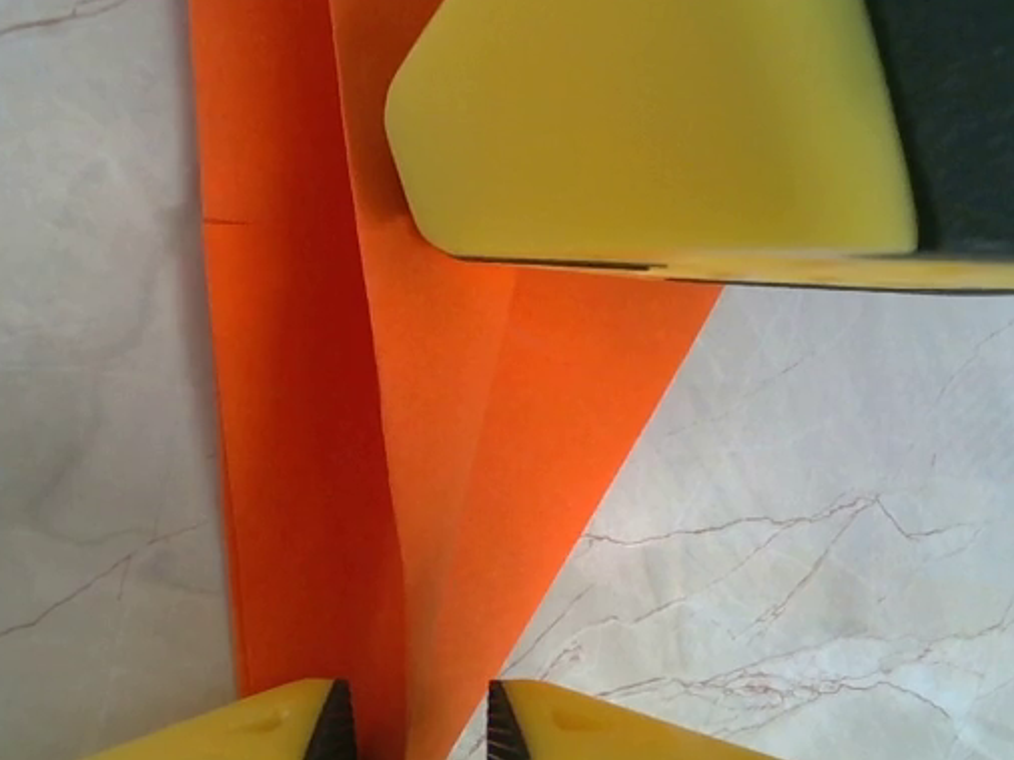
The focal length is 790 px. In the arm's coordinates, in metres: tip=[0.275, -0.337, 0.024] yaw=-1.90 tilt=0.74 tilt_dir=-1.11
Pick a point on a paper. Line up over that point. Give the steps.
Paper: at (381, 440)
Spot straight below the gripper: (388, 705)
Error right in the picture ≈ -0.003 m
Error up in the picture ≈ 0.034 m
Picture right, in the arm's axes = (cos(yaw), sin(yaw)) = (cos(-1.90), sin(-1.90)) = (-0.323, -0.946)
Picture up, in the arm's axes = (-sin(yaw), cos(yaw)) = (0.946, -0.323)
Move = error right × picture right + error up × picture up = -0.003 × (-0.323, -0.946) + 0.034 × (0.946, -0.323) = (0.033, -0.008) m
New position = tip + move = (0.275, -0.337) + (0.033, -0.008) = (0.308, -0.345) m
Length of the move = √(0.033² + (-0.008)²) = 0.034 m
Lined up to begin with (within 0.02 m)? 0.034 ≥ 0.02, so no
